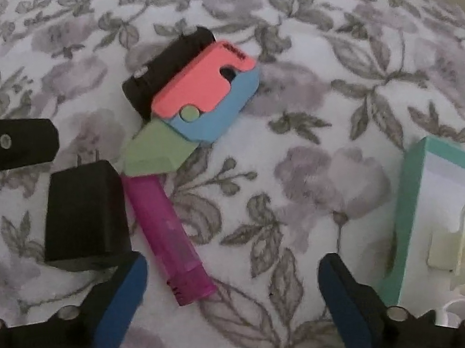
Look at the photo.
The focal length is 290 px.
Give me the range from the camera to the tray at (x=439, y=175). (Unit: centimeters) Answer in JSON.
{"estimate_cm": 15.4}

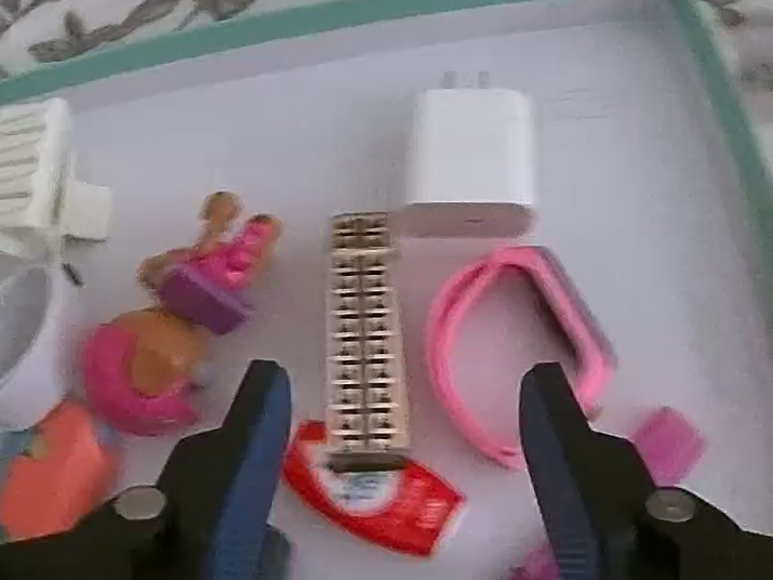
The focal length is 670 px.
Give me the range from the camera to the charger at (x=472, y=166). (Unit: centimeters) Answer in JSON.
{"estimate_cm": 20.5}

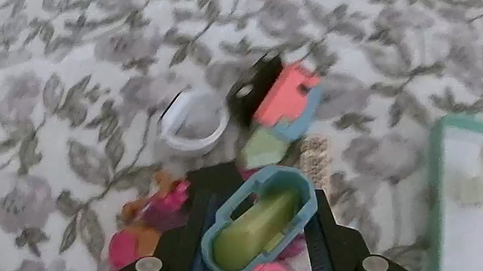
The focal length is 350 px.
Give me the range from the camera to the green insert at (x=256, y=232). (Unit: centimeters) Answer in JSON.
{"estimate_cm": 9.9}

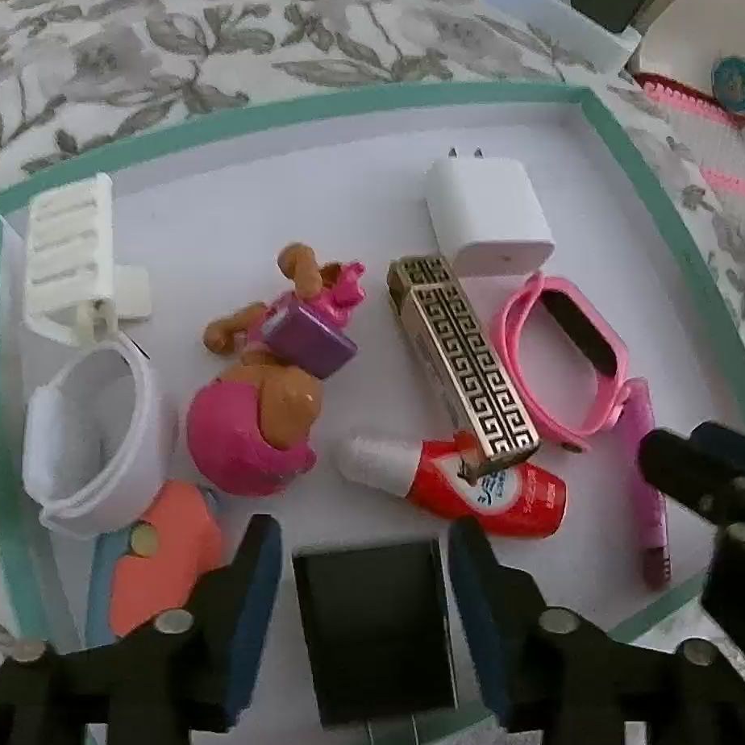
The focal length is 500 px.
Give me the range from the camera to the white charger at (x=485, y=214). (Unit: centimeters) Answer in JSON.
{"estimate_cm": 17.1}

